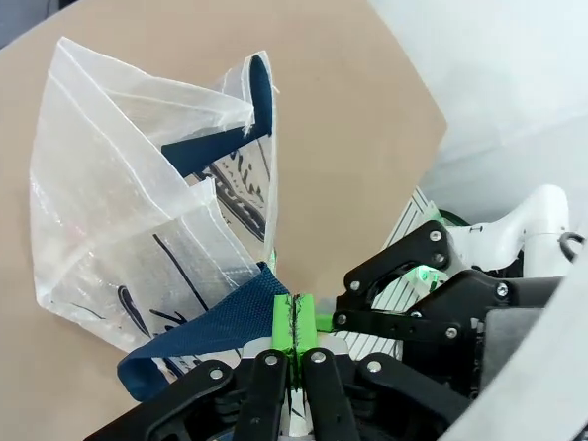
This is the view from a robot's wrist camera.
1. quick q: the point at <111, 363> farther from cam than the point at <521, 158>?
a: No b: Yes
a
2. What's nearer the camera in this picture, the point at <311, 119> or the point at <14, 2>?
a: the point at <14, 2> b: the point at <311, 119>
b
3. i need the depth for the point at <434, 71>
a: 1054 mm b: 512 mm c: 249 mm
a
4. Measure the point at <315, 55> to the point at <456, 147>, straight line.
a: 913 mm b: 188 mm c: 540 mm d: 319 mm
a
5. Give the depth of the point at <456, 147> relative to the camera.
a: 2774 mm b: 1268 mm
b
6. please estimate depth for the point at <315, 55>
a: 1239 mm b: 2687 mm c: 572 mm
c
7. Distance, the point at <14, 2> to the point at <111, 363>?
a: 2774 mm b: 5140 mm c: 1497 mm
c
